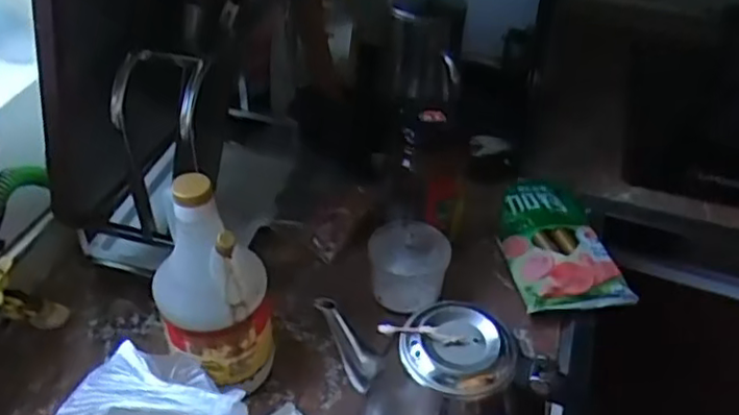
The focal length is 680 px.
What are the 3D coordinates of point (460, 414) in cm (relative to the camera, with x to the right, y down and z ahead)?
(7.1, 16.2, 52.4)

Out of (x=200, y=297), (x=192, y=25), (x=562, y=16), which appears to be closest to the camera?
(x=200, y=297)

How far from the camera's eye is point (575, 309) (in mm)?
679

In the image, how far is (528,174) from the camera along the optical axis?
83.8 cm

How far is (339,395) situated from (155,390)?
0.29 meters

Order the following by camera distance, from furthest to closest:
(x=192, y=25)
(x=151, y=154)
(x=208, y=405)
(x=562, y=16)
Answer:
(x=562, y=16) > (x=151, y=154) > (x=192, y=25) > (x=208, y=405)

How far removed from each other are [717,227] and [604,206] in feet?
0.45

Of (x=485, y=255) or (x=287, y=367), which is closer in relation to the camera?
(x=287, y=367)

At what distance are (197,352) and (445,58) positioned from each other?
0.46 m

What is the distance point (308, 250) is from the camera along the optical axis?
28.99 inches

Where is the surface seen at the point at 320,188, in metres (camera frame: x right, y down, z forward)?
(-0.057, -0.022, 0.803)

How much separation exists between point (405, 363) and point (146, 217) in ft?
0.98

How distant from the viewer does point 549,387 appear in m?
0.46

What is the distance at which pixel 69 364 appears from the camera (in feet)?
2.10

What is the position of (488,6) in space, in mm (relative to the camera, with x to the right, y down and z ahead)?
(160, -269, 927)

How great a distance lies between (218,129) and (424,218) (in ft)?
0.93

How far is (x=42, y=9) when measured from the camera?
0.49 meters

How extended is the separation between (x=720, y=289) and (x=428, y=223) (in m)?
0.40

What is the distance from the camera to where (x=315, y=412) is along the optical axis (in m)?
0.60

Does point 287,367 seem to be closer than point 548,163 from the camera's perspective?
Yes

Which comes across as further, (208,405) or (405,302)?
(405,302)

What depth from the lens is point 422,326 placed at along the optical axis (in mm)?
480

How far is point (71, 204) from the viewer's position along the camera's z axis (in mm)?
615
